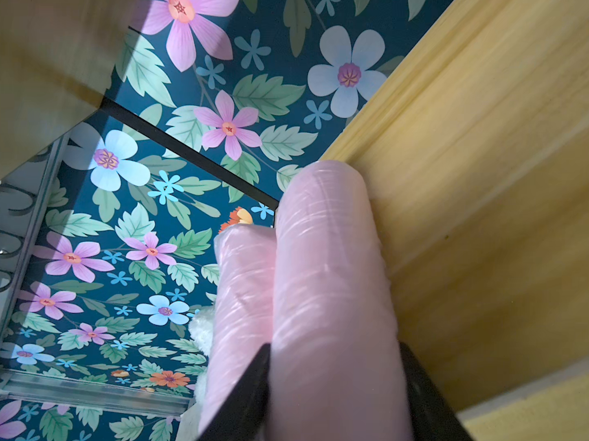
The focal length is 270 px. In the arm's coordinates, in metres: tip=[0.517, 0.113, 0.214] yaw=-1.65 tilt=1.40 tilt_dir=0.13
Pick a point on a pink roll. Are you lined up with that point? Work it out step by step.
Pink roll: pixel (326, 280)
Going straight down, the gripper lands at: (341, 359)
Error right in the image: about 0.015 m, after correcting for the viewing angle (in raw pixels, the point is left of the landing spot)
Error up in the image: about 0.014 m
Image right, in the arm's axes = (cos(yaw), sin(yaw)) = (cos(-1.65), sin(-1.65)) = (-0.079, -0.997)
Image up, in the arm's axes = (-sin(yaw), cos(yaw)) = (0.997, -0.079)
Move = error right * image right + error up * image up = 0.015 * (-0.079, -0.997) + 0.014 * (0.997, -0.079) = (0.013, -0.016) m
New position = tip + move = (0.517, 0.113) + (0.013, -0.016) = (0.530, 0.097) m
Distance to move = sqrt(0.013^2 + (-0.016)^2) = 0.021 m
Lined up (within 0.02 m)? 0.021 >= 0.02, so no
